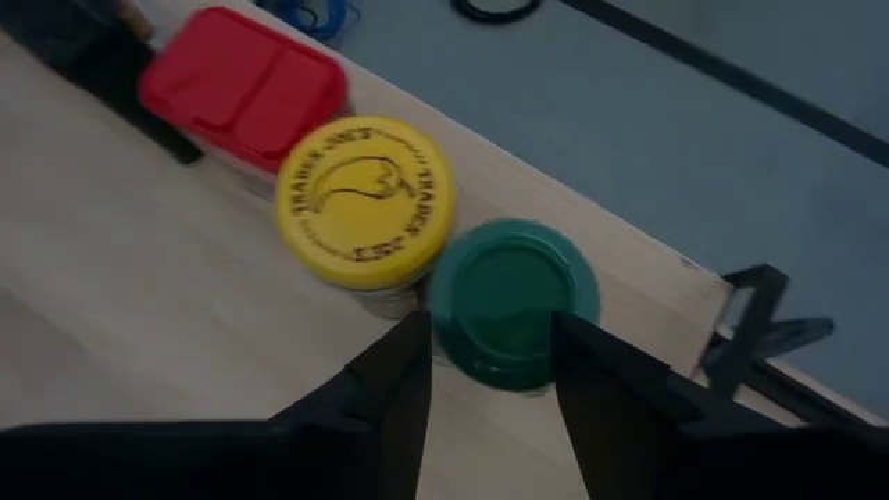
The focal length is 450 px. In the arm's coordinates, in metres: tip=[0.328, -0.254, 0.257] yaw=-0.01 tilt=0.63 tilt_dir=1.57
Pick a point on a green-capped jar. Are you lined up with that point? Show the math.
Green-capped jar: pixel (513, 300)
Where the gripper would land, going straight down: (492, 328)
Gap right in the picture ≈ 0.005 m
Gap up in the picture ≈ 0.006 m
Picture right, in the arm's axes = (cos(yaw), sin(yaw)) = (cos(-0.01), sin(-0.01)) = (1.000, -0.010)
Picture up, in the arm's axes = (-sin(yaw), cos(yaw)) = (0.010, 1.000)
Move = gap right × picture right + gap up × picture up = 0.005 × (1.000, -0.010) + 0.006 × (0.010, 1.000) = (0.005, 0.006) m
New position = tip + move = (0.328, -0.254) + (0.005, 0.006) = (0.333, -0.248) m
Length of the move = √(0.005² + 0.006²) = 0.008 m
Lined up (within 0.02 m)? 0.008 < 0.02, so yes
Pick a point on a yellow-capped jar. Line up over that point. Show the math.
Yellow-capped jar: pixel (364, 204)
Where the gripper would land, going straight down: (492, 328)
Gap right in the picture ≈ -0.033 m
Gap up in the picture ≈ 0.032 m
Picture right, in the arm's axes = (cos(yaw), sin(yaw)) = (cos(-0.01), sin(-0.01)) = (1.000, -0.010)
Picture up, in the arm's axes = (-sin(yaw), cos(yaw)) = (0.010, 1.000)
Move = gap right × picture right + gap up × picture up = -0.033 × (1.000, -0.010) + 0.032 × (0.010, 1.000) = (-0.033, 0.032) m
New position = tip + move = (0.328, -0.254) + (-0.033, 0.032) = (0.295, -0.222) m
Length of the move = √((-0.033)² + 0.032²) = 0.046 m
Already lined up (within 0.02 m)? 0.046 ≥ 0.02, so no
